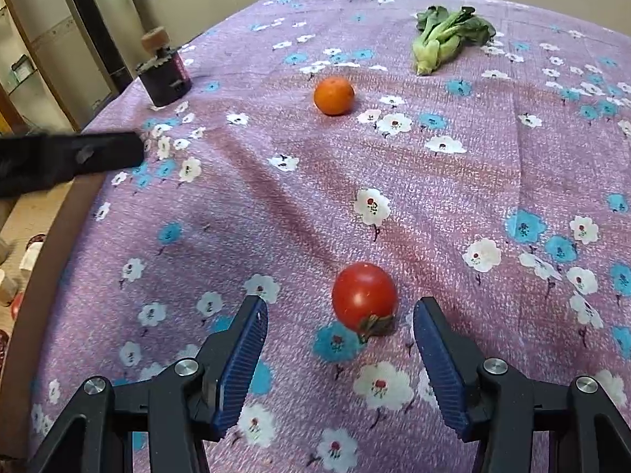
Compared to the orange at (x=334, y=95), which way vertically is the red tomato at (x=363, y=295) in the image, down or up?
down
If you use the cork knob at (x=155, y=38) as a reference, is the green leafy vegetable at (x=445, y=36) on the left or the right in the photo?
right
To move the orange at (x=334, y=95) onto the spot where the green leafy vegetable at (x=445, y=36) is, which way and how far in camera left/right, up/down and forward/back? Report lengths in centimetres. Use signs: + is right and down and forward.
(11.3, -8.9, 4.2)
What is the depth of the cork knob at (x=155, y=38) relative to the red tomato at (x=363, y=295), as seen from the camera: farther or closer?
farther
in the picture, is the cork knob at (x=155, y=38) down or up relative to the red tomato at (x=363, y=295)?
up
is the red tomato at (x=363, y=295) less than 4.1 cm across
Yes.
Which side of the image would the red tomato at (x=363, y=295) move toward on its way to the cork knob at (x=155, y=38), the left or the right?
left
